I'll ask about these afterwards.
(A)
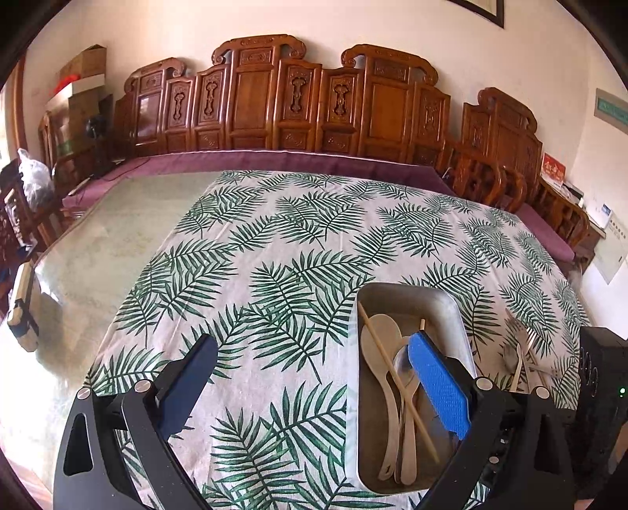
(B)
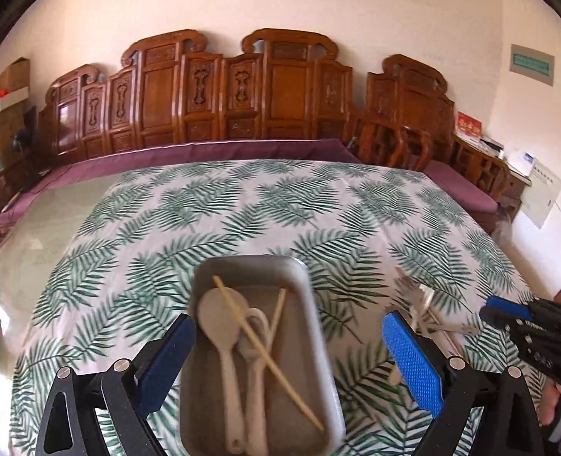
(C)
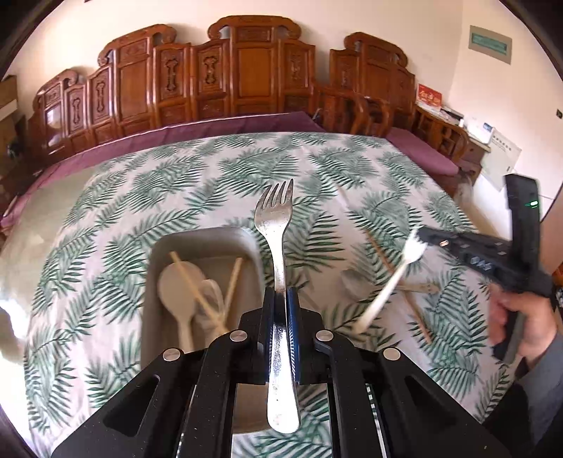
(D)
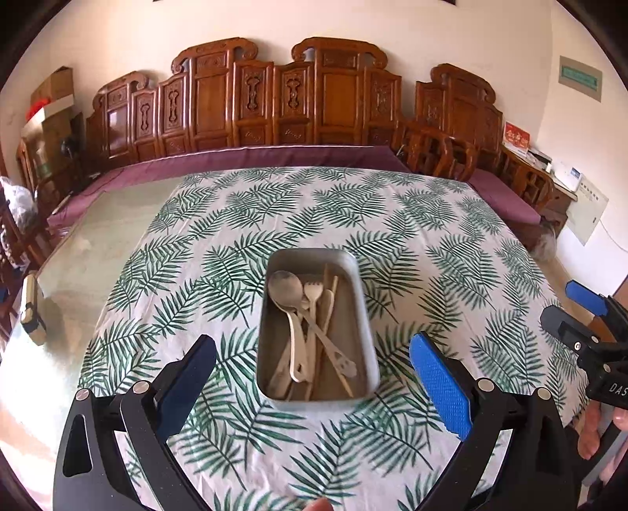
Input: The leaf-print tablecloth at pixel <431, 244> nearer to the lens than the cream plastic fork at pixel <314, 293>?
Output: no
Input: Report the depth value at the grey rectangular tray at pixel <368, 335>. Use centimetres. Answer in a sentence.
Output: By my estimate, the grey rectangular tray at pixel <368, 335> is 25.3 centimetres from the camera.
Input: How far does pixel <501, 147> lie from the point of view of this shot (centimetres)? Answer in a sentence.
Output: The range from the camera to pixel <501, 147> is 110.1 centimetres.
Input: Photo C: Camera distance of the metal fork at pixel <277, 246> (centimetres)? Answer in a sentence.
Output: The metal fork at pixel <277, 246> lies at roughly 13.7 centimetres from the camera.
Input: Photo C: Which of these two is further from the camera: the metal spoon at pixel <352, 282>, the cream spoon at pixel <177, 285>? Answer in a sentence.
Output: Between the metal spoon at pixel <352, 282> and the cream spoon at pixel <177, 285>, the more distant from the lens is the metal spoon.
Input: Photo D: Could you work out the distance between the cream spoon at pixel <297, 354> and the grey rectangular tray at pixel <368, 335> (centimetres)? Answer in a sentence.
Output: The estimated distance from the grey rectangular tray at pixel <368, 335> to the cream spoon at pixel <297, 354> is 8.4 centimetres.
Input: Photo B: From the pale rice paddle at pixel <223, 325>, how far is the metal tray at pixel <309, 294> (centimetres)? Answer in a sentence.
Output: The Euclidean distance from the pale rice paddle at pixel <223, 325> to the metal tray at pixel <309, 294> measures 9.3 centimetres.
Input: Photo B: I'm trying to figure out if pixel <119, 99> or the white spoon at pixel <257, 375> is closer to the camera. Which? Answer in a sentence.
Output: Of the two, pixel <119, 99> and the white spoon at pixel <257, 375>, the one nearest the camera is the white spoon at pixel <257, 375>.
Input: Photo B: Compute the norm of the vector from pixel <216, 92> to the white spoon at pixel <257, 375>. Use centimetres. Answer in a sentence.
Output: As the crow flies, pixel <216, 92> to the white spoon at pixel <257, 375> is 124.4 centimetres.
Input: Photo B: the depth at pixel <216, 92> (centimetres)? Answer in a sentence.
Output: The range from the camera to pixel <216, 92> is 105.2 centimetres.
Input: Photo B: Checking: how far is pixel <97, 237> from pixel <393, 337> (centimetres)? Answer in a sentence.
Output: The estimated distance from pixel <393, 337> to pixel <97, 237> is 46.7 centimetres.
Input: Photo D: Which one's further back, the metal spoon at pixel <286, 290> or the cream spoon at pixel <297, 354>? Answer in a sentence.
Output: Of the metal spoon at pixel <286, 290> and the cream spoon at pixel <297, 354>, the one farther from the camera is the metal spoon.
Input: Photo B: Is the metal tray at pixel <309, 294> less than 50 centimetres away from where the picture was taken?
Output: yes
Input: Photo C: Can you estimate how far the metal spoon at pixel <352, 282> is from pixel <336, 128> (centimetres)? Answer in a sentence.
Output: The segment joining pixel <336, 128> and the metal spoon at pixel <352, 282> has a length of 82.4 centimetres.
